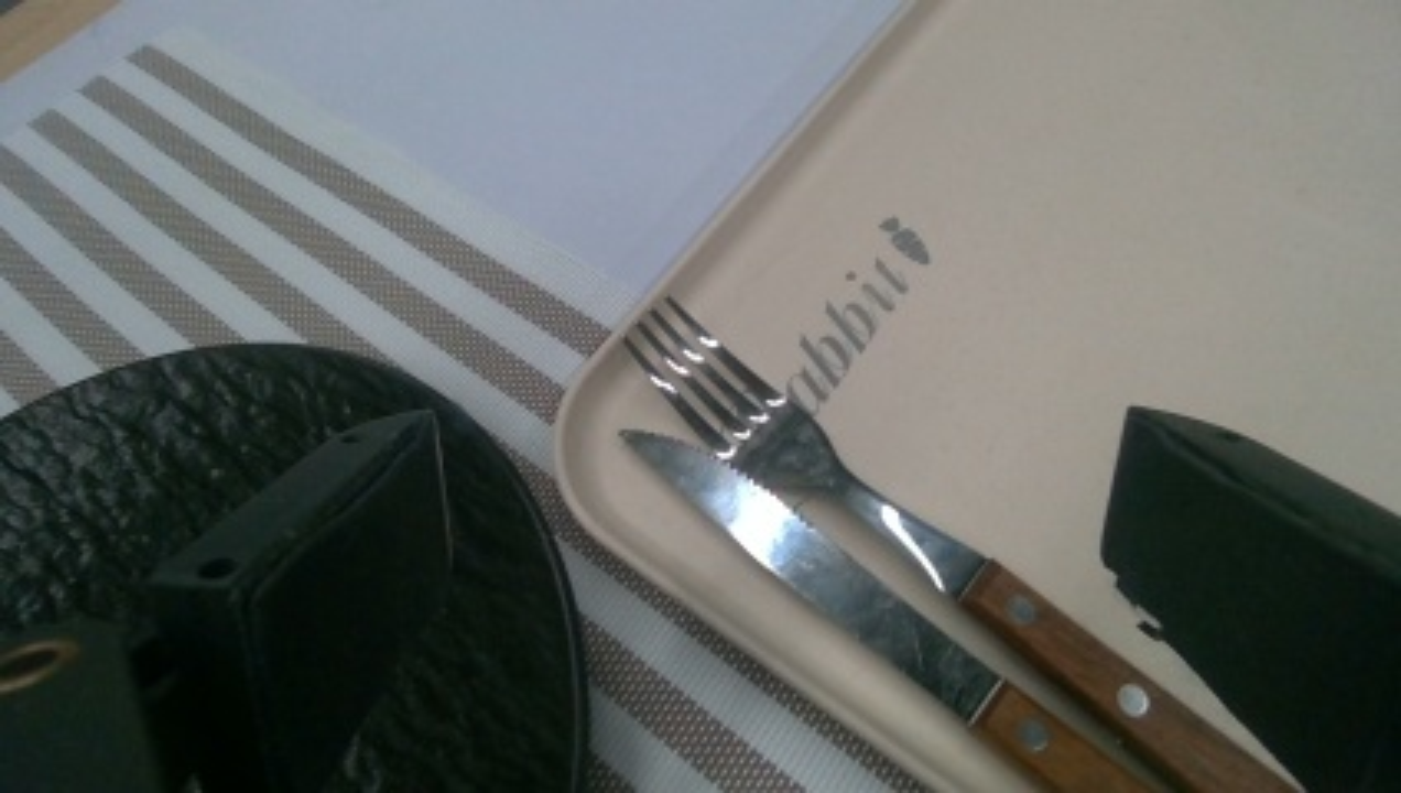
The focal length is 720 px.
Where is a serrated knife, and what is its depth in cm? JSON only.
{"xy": [1012, 725], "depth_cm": 15.0}
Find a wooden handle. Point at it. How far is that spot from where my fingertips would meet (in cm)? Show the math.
Where the fingertips would meet: pixel (766, 437), depth ≈ 11.2 cm
Wooden handle: pixel (1171, 735), depth ≈ 14.5 cm
Ahead = object depth - fingertip depth = 14.5 - 11.2 = 3.3 cm
Right of the fingertips ≈ 8.6 cm
Down from the fingertips ≈ 6.3 cm
Total distance = √(ahead² + right² + down²) = √(3.3² + 8.6² + 6.3²) = 11.2 cm
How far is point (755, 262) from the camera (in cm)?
21.7
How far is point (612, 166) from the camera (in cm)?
24.5
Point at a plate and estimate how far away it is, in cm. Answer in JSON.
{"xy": [147, 447], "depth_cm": 19.0}
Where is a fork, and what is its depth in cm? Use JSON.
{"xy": [761, 434], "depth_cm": 19.1}
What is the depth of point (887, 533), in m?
0.176
